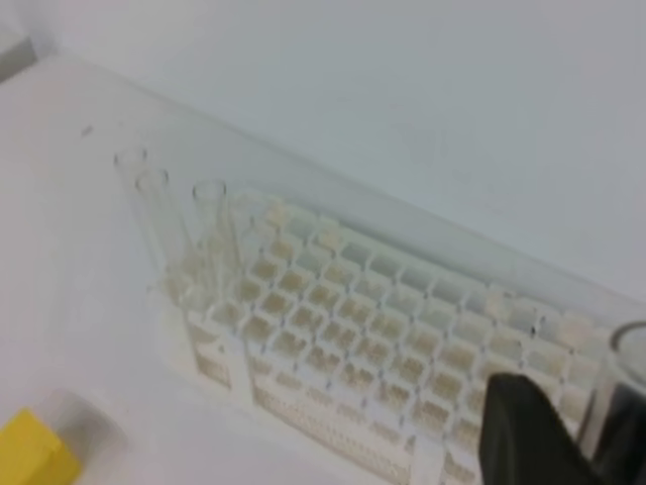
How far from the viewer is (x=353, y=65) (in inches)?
17.53

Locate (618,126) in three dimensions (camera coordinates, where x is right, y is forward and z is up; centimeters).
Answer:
(17.8, 36.1, 7.8)

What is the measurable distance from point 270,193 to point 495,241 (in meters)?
0.186

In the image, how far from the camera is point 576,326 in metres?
0.412

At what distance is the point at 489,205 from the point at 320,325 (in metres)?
0.161

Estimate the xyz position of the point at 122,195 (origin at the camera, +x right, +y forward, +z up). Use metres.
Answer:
(-0.160, 0.519, 0.055)

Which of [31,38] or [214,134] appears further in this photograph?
[31,38]

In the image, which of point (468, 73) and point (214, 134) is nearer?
point (468, 73)

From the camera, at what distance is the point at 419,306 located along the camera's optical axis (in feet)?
1.342

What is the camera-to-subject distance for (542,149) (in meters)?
0.399

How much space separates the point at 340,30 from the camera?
1.420 feet

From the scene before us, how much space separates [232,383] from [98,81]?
401mm

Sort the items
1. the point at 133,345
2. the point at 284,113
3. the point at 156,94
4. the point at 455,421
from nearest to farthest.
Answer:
the point at 455,421 → the point at 133,345 → the point at 284,113 → the point at 156,94

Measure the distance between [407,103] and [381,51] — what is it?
41mm

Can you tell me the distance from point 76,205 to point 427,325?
305mm

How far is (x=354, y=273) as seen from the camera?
0.431 m

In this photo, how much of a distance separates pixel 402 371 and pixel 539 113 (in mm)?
181

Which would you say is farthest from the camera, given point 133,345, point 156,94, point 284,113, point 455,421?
point 156,94

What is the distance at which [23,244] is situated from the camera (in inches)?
18.92

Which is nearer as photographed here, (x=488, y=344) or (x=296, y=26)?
(x=488, y=344)

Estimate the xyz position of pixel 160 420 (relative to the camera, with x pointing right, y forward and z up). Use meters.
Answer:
(-0.092, 0.377, -0.098)

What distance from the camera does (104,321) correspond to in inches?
16.87

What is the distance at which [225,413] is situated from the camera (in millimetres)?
374
